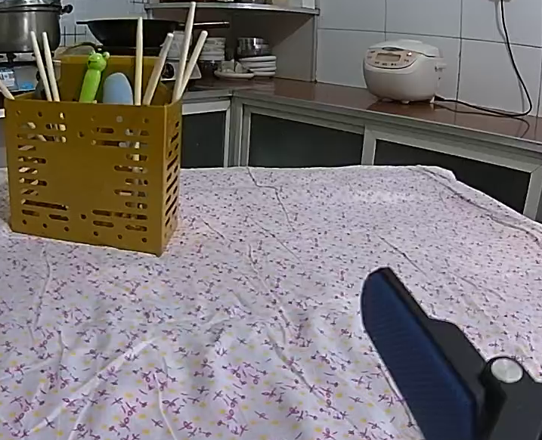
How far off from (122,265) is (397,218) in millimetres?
305

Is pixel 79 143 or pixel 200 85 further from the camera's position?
pixel 200 85

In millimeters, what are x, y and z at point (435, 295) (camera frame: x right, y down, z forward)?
(135, 65, 362)

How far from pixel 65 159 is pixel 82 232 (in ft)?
0.223

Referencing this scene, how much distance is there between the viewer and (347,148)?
1.333 m

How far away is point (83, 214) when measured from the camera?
1.277 feet

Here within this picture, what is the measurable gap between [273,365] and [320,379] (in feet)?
0.100

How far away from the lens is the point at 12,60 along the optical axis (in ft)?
3.650

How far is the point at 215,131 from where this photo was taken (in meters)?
1.531

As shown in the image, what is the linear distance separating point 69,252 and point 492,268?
15.17 inches

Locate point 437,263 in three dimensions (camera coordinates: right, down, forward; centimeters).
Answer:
(15.6, 4.4, 41.5)

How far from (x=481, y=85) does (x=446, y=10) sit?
303 mm

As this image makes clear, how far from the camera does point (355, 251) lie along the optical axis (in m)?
0.433

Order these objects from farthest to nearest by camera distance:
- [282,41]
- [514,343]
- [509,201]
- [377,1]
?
1. [282,41]
2. [377,1]
3. [509,201]
4. [514,343]

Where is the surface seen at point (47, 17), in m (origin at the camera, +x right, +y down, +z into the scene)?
(-0.622, -0.568, 1.114)

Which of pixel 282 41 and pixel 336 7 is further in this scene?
pixel 282 41

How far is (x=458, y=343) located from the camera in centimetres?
7.8

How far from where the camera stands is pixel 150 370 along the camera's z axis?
0.847 feet

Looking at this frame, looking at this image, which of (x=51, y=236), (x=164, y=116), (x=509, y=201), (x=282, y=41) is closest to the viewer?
(x=164, y=116)

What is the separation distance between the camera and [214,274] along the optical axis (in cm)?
37.6

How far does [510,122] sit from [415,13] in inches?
24.89

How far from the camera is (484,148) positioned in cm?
104.7

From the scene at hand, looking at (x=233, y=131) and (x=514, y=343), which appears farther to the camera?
(x=233, y=131)
